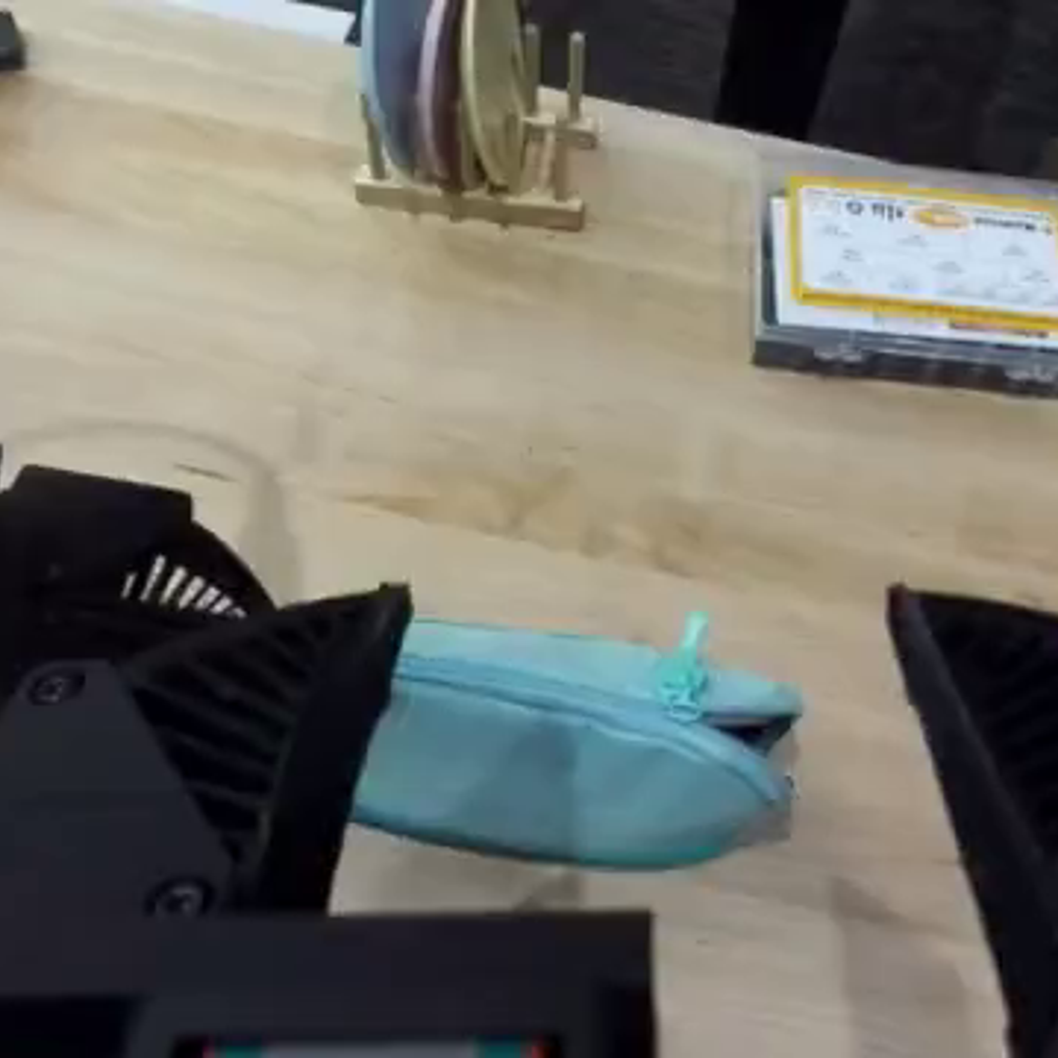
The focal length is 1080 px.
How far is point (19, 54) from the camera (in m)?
0.629
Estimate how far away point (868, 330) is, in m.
0.552
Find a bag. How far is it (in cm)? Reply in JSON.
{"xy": [571, 747], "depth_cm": 38.1}
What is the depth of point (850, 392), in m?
0.577
